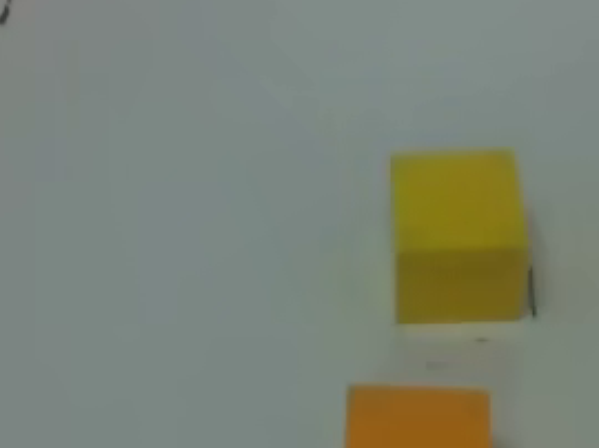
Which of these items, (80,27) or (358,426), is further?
(80,27)

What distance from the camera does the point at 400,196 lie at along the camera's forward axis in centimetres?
42.0

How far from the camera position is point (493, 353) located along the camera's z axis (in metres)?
0.425

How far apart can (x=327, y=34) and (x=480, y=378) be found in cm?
16.8

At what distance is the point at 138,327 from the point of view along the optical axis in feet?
1.429

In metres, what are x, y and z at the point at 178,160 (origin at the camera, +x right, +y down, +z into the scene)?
(-0.044, -0.023, 0.483)

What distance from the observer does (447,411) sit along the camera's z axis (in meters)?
0.368

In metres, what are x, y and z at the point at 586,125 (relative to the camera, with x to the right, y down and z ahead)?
(0.105, -0.036, 0.490)

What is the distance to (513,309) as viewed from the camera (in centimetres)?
42.8

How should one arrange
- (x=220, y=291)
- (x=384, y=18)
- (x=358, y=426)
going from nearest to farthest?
(x=358, y=426) < (x=220, y=291) < (x=384, y=18)

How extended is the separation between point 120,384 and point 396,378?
87 millimetres

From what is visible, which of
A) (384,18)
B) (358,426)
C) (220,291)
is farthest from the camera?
(384,18)

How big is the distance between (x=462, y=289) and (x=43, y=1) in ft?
0.733

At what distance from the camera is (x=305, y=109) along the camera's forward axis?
498 mm

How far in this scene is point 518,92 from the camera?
50.1cm

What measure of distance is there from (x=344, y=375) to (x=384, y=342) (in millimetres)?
18

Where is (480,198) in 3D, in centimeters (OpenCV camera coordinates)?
(5.7, -0.8, 41.8)

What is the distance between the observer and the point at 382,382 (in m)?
0.420

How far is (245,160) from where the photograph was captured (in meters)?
0.482

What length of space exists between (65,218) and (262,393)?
0.333ft

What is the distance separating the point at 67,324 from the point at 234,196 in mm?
76

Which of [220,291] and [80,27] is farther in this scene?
[80,27]
